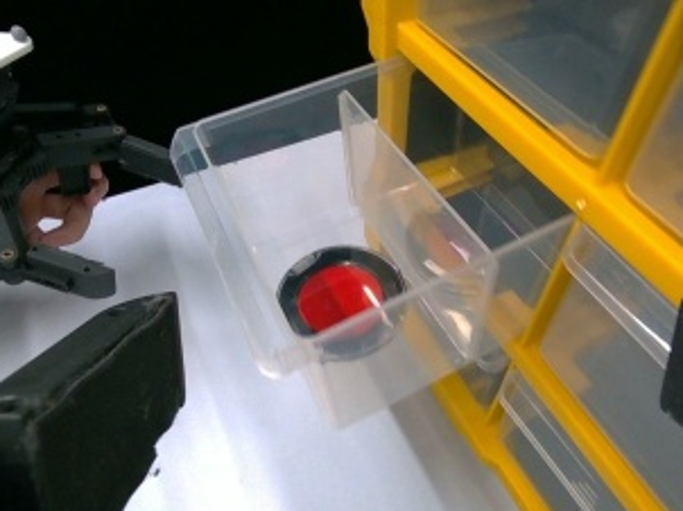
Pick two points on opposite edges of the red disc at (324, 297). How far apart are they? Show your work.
True size: about 3.9 cm
Endpoints: (298, 309), (373, 277)
Size in the image = sqrt((373 - 298)^2 + (309 - 277)^2) = 82 px
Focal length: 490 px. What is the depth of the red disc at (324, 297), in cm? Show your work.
Distance = focal length * true size / size in the image = 490 * 3.9 / 82 = 23.3 cm
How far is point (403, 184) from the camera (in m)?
0.197
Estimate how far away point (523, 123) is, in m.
0.168
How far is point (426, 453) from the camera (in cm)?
31.1
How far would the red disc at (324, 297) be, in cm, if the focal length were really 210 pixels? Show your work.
Distance = focal length * true size / size in the image = 210 * 3.9 / 82 = 10.0 cm
